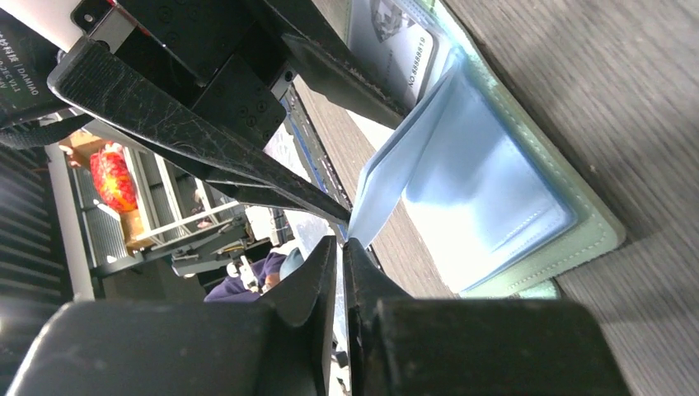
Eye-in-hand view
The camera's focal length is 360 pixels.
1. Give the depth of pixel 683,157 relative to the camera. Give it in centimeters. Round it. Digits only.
8
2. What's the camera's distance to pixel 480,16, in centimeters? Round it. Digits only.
12
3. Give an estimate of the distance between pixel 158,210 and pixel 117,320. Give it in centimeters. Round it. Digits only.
453
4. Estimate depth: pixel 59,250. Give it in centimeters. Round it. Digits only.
384
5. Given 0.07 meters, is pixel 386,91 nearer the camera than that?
No.
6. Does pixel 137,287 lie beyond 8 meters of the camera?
No.
